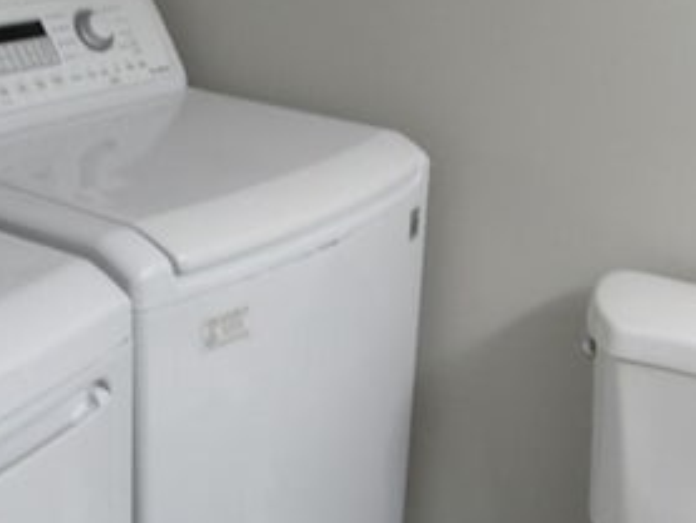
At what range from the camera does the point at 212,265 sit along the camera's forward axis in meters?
1.37

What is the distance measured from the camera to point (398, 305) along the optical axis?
1.79m

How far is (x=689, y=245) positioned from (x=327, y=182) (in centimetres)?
55

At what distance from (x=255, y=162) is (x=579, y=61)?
504mm

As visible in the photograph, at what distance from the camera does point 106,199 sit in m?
1.45

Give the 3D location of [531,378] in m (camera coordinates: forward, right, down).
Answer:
(1.92, 0.30, 0.19)

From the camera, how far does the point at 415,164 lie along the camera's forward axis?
5.78 feet

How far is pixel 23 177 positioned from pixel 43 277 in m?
0.34

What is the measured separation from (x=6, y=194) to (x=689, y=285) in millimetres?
941

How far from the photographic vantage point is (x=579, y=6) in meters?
1.71

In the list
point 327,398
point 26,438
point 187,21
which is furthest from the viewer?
point 187,21

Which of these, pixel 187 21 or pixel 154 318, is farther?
pixel 187 21

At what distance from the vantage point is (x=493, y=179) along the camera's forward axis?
186cm

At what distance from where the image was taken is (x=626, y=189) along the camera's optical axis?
5.73ft

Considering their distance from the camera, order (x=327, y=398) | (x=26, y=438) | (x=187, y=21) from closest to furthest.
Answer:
(x=26, y=438)
(x=327, y=398)
(x=187, y=21)

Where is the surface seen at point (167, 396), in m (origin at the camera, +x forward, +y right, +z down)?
(1.39, -0.21, 0.16)

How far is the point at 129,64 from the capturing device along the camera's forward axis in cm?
192

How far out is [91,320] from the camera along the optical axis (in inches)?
48.2

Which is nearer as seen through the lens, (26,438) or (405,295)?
(26,438)

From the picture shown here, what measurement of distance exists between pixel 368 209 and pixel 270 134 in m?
0.22

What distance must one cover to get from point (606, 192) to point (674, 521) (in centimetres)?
49

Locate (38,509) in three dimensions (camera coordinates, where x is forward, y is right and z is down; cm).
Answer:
(120, -31, 25)

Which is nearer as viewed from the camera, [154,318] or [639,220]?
[154,318]
